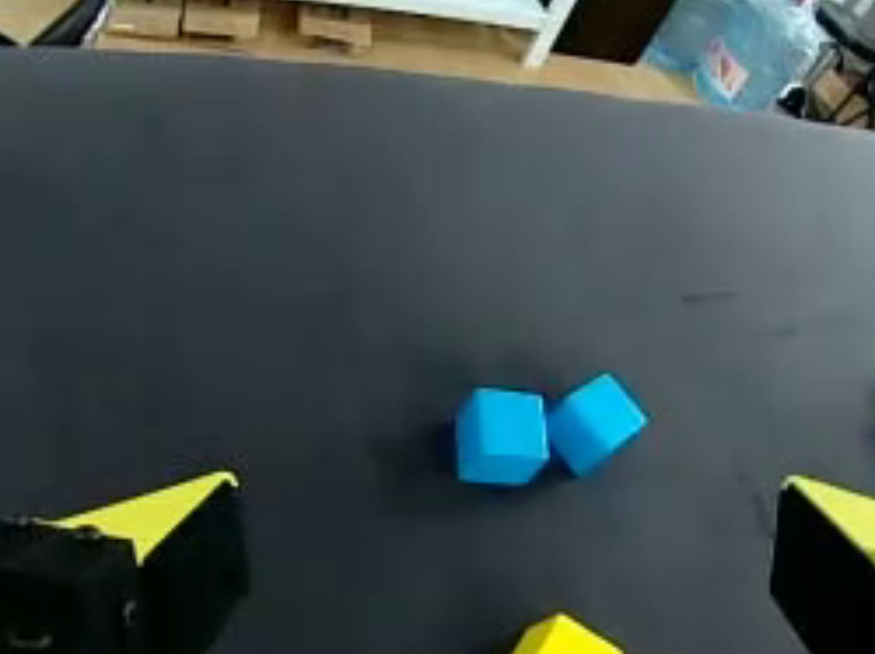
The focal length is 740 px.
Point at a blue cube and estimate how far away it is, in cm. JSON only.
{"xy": [498, 421], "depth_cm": 28.9}
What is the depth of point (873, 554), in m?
0.076
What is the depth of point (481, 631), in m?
0.253
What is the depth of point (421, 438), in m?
0.302
